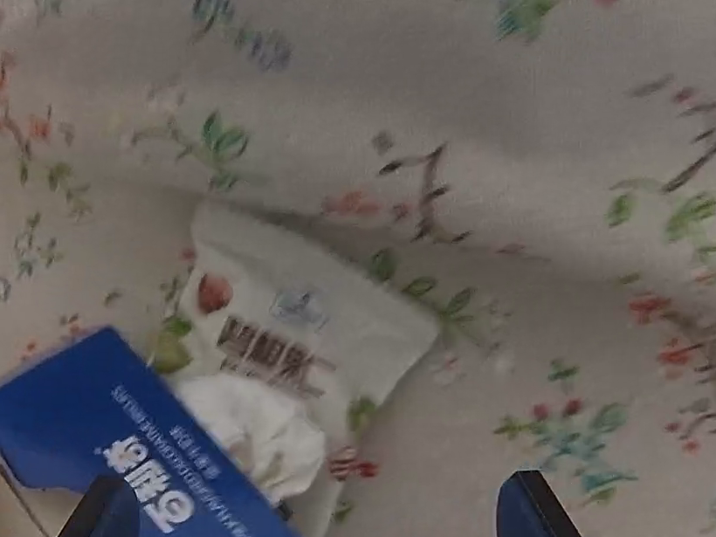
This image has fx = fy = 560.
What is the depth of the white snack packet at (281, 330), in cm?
17.5
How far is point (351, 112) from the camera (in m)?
0.12
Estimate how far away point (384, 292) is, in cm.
15.9
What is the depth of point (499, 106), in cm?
10.4
